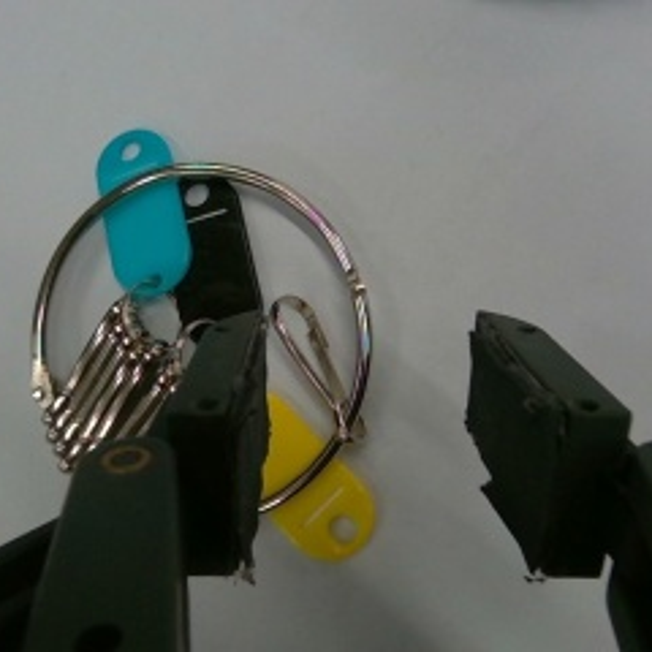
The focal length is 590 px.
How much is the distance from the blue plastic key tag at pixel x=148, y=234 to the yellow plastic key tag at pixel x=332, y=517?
~85 millimeters
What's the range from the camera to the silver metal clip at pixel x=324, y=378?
Estimated at 146 millimeters.
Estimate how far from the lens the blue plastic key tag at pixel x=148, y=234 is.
152 millimeters.
